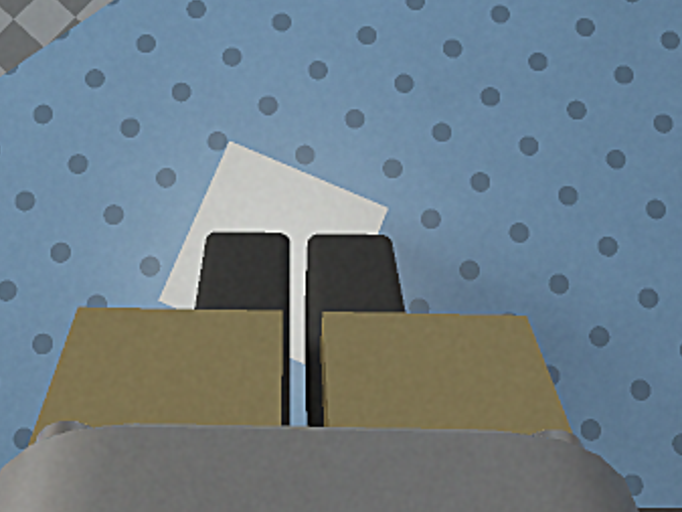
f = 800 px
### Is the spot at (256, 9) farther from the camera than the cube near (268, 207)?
yes

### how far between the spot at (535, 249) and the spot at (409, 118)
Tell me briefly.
They're about 6.3 cm apart.

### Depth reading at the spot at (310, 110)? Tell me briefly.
That's 28.2 cm.

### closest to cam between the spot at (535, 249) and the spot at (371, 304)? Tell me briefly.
The spot at (371, 304) sits closer.

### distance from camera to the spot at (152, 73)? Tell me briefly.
Approximately 27.8 cm.

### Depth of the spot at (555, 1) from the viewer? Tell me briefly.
Somewhere near 29.1 cm.

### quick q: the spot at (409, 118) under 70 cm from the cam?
yes

